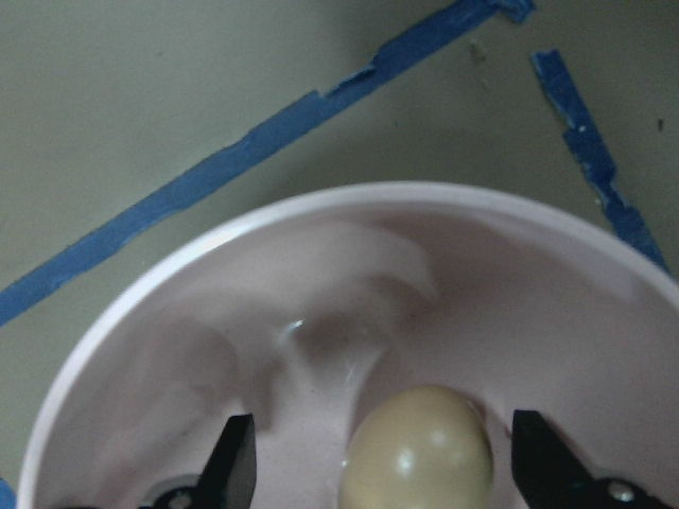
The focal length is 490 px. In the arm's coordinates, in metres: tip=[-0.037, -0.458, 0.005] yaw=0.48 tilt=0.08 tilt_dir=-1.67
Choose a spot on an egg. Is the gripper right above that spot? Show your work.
Egg: pixel (418, 455)
Going straight down, the gripper lands at: (380, 432)
Offset right in the image ≈ 0.010 m
Offset up in the image ≈ 0.000 m
Image right, in the arm's axes = (cos(yaw), sin(yaw)) = (cos(0.48), sin(0.48)) = (0.887, 0.462)
Image up, in the arm's axes = (-sin(yaw), cos(yaw)) = (-0.462, 0.887)
Move = offset right × image right + offset up × image up = 0.010 × (0.887, 0.462) + 0.000 × (-0.462, 0.887) = (0.009, 0.005) m
Goal = tip + move = (-0.037, -0.458) + (0.009, 0.005) = (-0.028, -0.453) m
Length of the move = √(0.009² + 0.005²) = 0.010 m
Lined up (within 0.02 m)? 0.010 < 0.02, so yes
